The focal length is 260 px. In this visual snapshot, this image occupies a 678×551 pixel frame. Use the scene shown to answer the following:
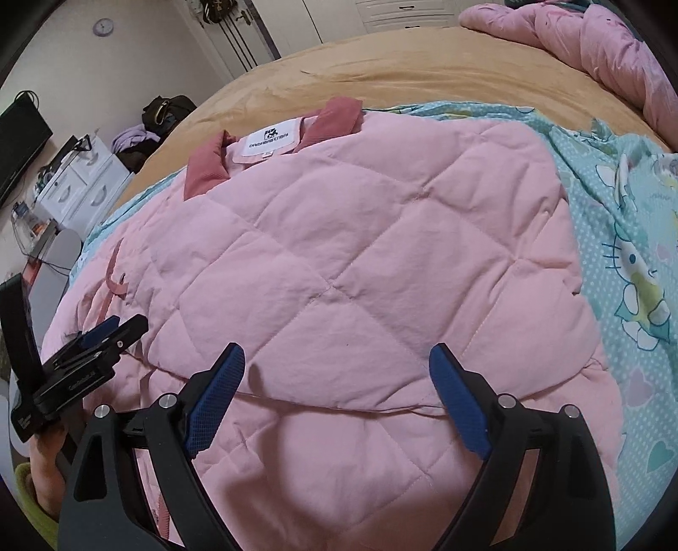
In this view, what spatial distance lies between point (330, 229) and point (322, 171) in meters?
0.050

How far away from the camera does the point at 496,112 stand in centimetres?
22.4

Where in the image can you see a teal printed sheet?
(626, 221)

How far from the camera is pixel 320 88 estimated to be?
41.7 cm

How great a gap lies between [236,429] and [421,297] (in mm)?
123

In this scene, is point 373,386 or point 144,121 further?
point 144,121

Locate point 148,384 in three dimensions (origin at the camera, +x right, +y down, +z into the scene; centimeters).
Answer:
(-15.3, 8.6, 15.7)

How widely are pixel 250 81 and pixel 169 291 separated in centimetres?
111.6

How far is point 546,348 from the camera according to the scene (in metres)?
0.085

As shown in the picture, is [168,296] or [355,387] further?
[168,296]

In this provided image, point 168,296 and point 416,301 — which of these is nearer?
point 416,301

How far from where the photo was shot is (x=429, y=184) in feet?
0.443

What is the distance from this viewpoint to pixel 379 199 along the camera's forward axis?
140mm

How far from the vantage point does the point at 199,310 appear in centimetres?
14.6

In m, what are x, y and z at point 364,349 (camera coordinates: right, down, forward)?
(0.012, 0.032, 0.116)

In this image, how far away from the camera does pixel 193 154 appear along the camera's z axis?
0.291 meters

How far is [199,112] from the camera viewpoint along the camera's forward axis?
2.570 feet

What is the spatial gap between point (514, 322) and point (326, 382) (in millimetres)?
93
